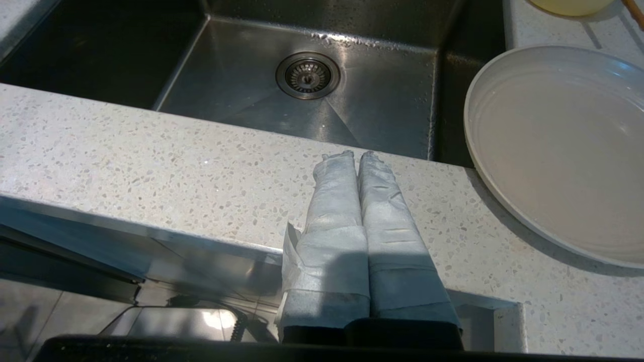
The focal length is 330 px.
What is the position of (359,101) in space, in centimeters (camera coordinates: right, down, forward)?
(6.7, -14.4, 58.3)

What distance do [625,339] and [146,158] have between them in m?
0.365

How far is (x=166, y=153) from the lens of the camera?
0.267 meters

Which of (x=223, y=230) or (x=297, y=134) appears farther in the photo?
(x=297, y=134)

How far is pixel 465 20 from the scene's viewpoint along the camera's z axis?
1.675 ft

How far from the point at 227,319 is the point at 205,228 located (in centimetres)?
67.6

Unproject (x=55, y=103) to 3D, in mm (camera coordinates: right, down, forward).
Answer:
(-238, -69, 287)

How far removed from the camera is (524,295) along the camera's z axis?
0.714 ft

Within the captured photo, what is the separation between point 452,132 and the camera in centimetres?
46.0

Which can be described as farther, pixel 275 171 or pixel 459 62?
pixel 459 62

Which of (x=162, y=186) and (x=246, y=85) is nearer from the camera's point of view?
(x=162, y=186)

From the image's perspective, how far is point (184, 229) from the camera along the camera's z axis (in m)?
0.239

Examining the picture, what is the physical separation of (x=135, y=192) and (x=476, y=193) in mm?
265

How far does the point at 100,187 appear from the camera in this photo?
252mm

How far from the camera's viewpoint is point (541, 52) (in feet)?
0.939

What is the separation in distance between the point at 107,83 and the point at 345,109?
1.198 ft

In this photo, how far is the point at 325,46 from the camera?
0.643 metres

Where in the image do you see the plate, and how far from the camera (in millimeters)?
(558, 146), 265 millimeters
